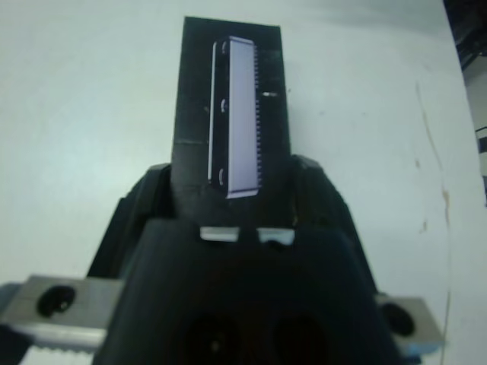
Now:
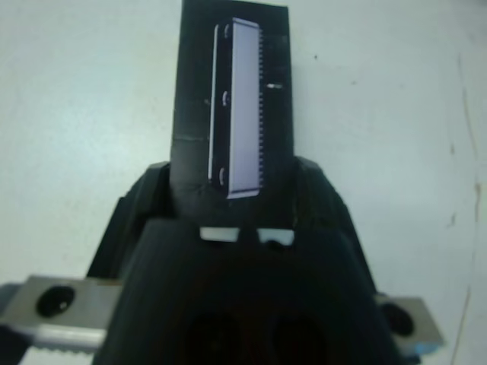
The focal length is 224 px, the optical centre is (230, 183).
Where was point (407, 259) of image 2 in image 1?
[383, 262]
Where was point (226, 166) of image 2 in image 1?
moved
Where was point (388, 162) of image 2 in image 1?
[356, 177]
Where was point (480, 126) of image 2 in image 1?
[443, 142]
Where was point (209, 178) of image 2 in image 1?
moved
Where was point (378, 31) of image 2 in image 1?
[340, 72]
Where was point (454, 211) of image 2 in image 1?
[425, 218]
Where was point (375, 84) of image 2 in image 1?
[340, 115]
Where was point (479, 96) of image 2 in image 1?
[440, 116]
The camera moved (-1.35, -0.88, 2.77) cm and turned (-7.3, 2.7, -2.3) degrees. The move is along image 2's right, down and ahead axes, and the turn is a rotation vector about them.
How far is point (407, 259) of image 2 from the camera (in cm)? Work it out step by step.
In image 1: (383, 262)
Lens distortion: small
Without the rotation = (383, 262) rotated by (7.3, -2.7, 2.3) degrees = (360, 235)
Parallax in x = 360 − 407 = -47 px
Pixels from centre = 360 − 230 = 130 px
Depth = (focal length × move right − pixels from centre × move ahead) ÷ parallax = (224 × (-1.35) − 130 × 2.77) ÷ (-47) = (-302.4 − 360.1) ÷ (-47) = -662.5 ÷ (-47) = 14.1 cm
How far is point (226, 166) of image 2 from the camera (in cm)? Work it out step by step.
In image 1: it moved, so can't triangulate
Depth by eye ≈ 9.5 cm
